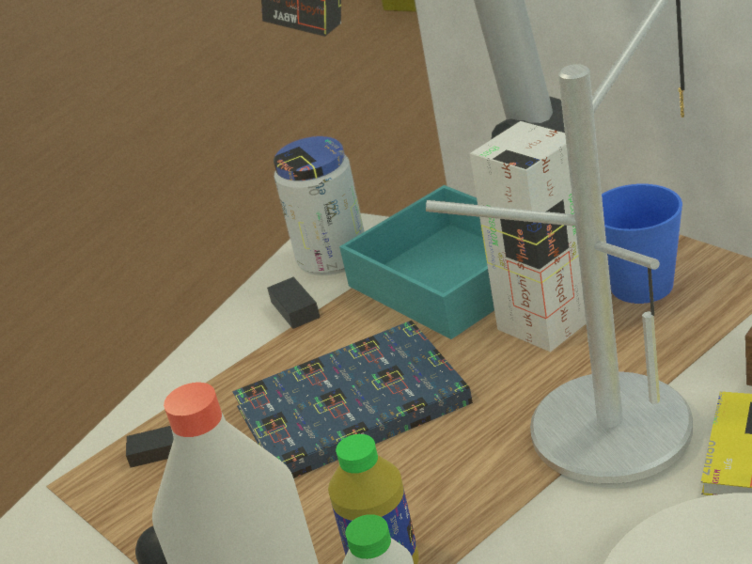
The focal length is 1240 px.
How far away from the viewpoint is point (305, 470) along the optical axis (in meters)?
1.110

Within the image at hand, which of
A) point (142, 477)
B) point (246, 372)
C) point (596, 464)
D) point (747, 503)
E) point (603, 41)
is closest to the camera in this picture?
point (747, 503)

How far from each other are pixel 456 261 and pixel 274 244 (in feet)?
5.761

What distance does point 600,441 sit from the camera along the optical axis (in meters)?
1.055

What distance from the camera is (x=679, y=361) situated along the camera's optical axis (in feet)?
3.764

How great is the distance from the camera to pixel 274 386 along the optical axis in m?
1.197

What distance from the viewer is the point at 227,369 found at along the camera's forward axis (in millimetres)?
1268

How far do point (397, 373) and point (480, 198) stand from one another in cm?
18.3

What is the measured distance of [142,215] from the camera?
3.338m

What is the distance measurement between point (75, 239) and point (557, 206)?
2367 mm

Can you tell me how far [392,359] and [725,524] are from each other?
36.9 cm

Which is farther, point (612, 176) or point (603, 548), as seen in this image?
point (612, 176)

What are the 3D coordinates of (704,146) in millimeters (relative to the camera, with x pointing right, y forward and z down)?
(416, 1568, -172)

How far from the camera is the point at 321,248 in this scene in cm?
136.7

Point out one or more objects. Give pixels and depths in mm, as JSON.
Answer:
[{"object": "cup", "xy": [646, 241], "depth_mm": 1180}, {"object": "bottle", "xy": [369, 492], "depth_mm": 935}]

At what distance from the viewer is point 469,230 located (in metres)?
1.399

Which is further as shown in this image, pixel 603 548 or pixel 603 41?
pixel 603 41

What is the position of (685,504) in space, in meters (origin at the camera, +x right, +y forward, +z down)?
(0.242, 0.968, 0.174)
